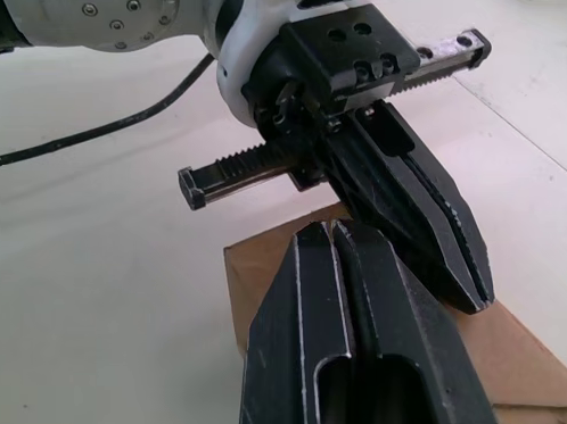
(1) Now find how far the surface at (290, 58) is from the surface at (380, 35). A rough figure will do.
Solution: 0.03 meters.
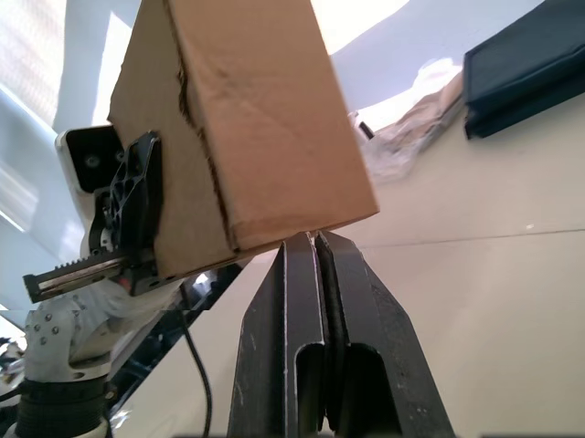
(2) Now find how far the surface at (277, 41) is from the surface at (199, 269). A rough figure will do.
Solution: 0.10 meters.
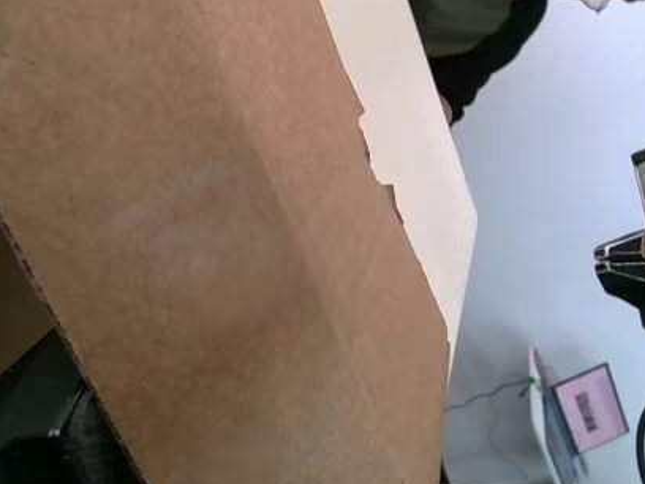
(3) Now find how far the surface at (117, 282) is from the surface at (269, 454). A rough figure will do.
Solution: 0.03 meters.
